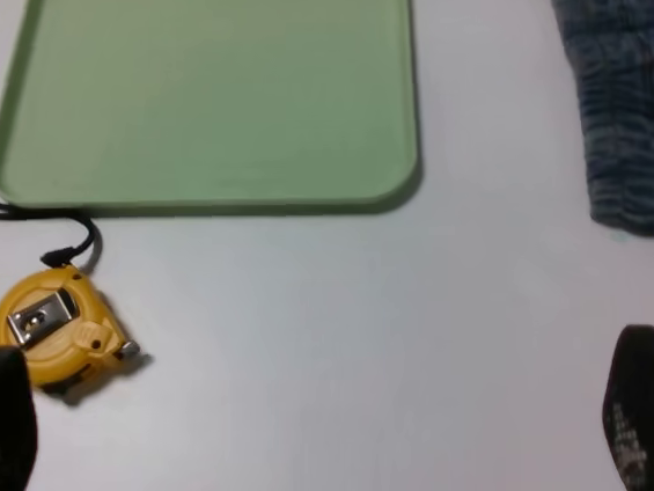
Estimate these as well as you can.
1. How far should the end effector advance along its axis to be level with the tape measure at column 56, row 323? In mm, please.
Around 217 mm forward.
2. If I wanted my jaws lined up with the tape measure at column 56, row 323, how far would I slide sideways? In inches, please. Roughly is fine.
About 5 in left, I think.
